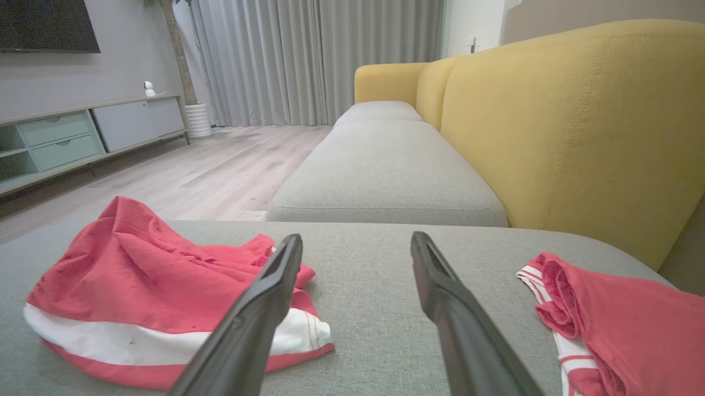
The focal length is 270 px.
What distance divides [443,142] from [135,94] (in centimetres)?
296.1

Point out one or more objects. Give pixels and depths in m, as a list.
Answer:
- garment (137, 269): 0.256 m

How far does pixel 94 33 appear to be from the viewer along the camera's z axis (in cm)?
202.1

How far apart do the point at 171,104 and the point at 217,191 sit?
159.2 cm

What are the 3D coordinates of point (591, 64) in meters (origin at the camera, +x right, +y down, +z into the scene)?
(0.393, -0.257, 0.426)

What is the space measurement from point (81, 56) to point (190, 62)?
1358mm

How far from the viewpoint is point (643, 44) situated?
39.2cm

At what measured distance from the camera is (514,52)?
27.45 inches

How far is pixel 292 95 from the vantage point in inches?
140.46

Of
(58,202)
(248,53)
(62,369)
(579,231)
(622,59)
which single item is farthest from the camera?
(248,53)

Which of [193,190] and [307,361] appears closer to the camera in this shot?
[307,361]

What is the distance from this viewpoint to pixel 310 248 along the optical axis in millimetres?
369

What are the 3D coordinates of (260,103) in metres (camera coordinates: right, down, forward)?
(-1.244, -1.583, 3.652)

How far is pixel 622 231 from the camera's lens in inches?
19.92

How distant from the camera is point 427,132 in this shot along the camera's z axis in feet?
3.835

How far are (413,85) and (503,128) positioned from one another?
2.110m

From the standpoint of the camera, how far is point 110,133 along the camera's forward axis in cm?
196.6

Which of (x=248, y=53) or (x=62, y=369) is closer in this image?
(x=62, y=369)
